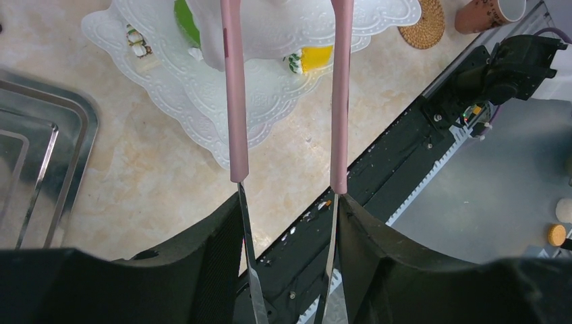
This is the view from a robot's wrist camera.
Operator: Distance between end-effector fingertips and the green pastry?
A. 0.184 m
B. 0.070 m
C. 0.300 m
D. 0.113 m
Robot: A.
